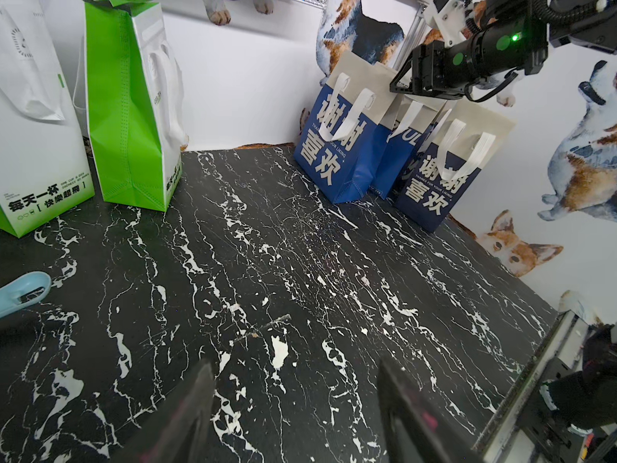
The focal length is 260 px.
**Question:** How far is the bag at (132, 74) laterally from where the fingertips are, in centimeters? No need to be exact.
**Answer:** left 21 centimeters

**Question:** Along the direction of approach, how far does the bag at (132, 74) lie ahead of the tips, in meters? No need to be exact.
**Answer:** 0.31 meters

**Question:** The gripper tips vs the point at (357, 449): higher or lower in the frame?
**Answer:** higher

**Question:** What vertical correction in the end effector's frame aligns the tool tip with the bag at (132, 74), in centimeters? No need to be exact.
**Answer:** up 10 centimeters

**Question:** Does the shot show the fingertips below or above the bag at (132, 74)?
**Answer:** below

